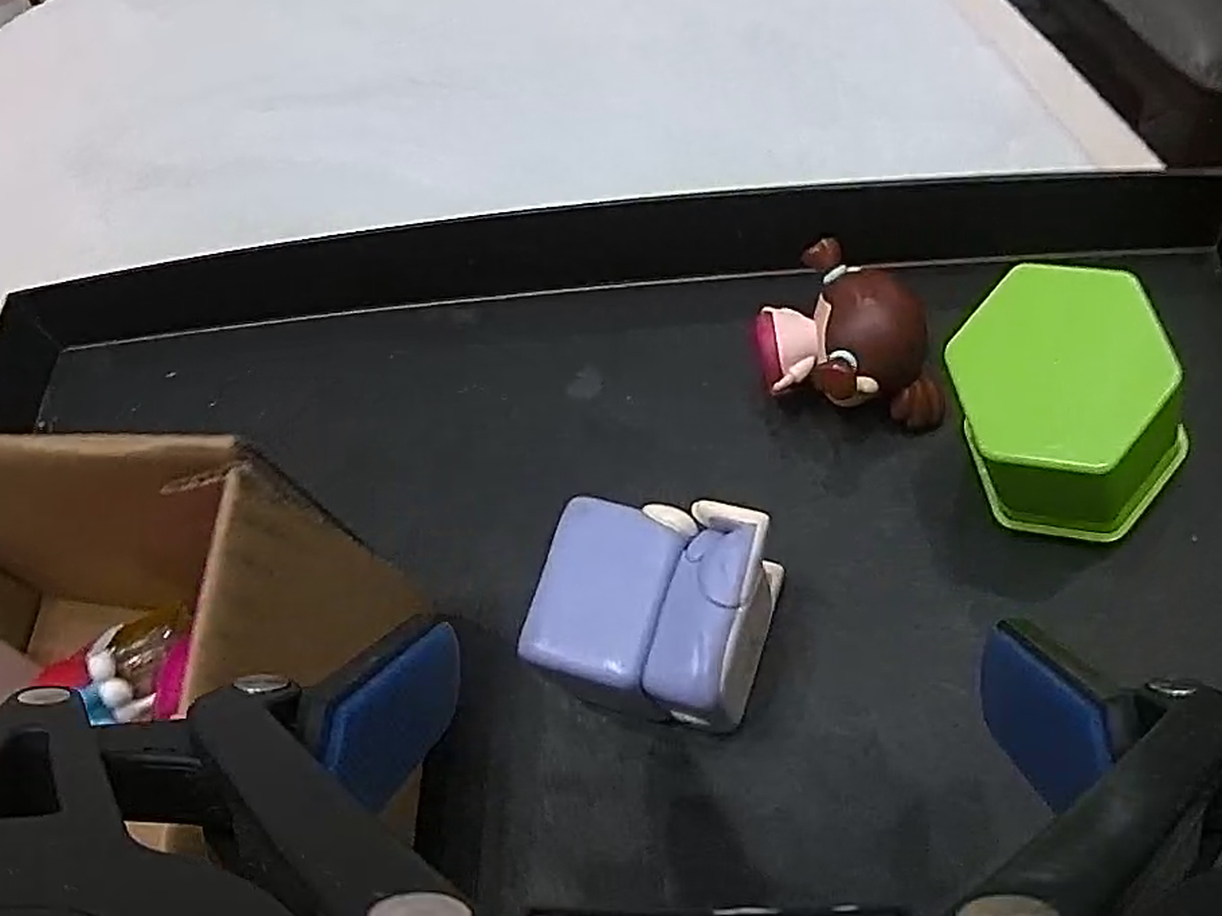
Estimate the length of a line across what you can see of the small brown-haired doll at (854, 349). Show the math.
Physical size ≈ 3.7 cm
Edge pixels: (840, 406), (876, 268)
Apparent size = √((876 − 840)² + (406 − 268)²) = 143 px
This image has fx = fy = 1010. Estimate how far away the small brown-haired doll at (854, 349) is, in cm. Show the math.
Depth = focal length × physical size / apparent size = 1010 × 3.7 / 143 = 26.1 cm
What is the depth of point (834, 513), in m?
0.254
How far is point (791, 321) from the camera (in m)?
0.253
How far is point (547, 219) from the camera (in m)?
0.273
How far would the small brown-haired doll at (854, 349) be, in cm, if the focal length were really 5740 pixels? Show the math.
Depth = focal length × physical size / apparent size = 5740 × 3.7 / 143 = 148.5 cm
